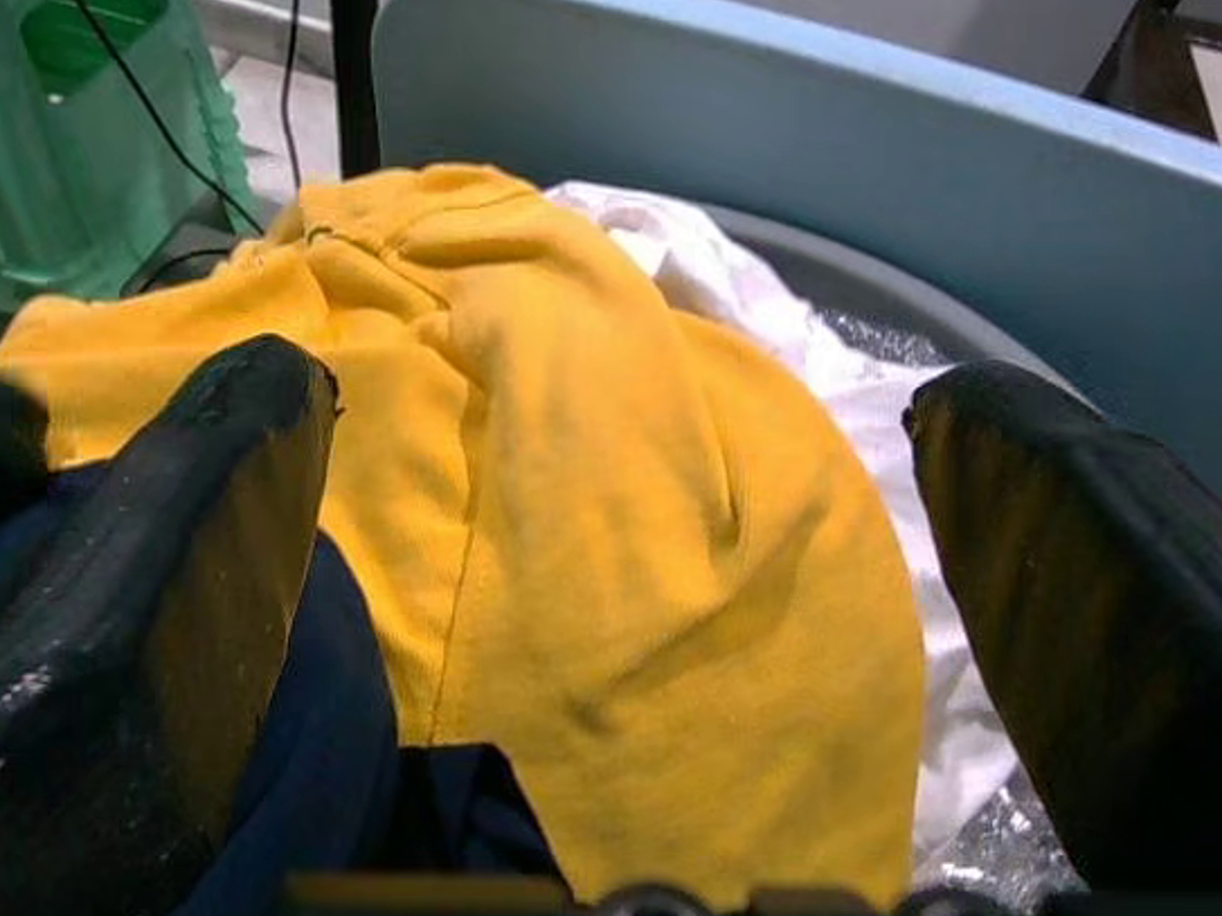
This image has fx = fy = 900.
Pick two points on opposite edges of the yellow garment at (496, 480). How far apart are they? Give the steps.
True size ≈ 19.4 cm
Endpoints: (232, 263), (909, 821)
Size in pixels = √((909 − 232)² + (821 − 263)²) = 877 px
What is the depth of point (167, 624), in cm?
6.1
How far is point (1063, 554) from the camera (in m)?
0.073
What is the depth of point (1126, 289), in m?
0.259
